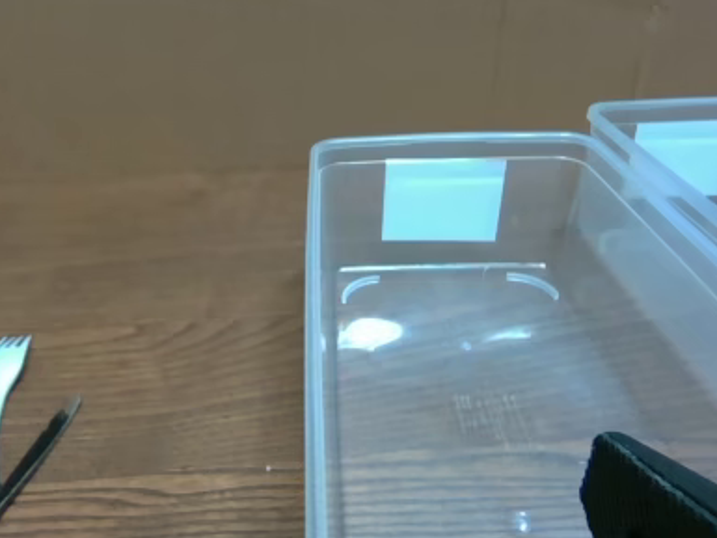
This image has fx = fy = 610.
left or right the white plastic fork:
left
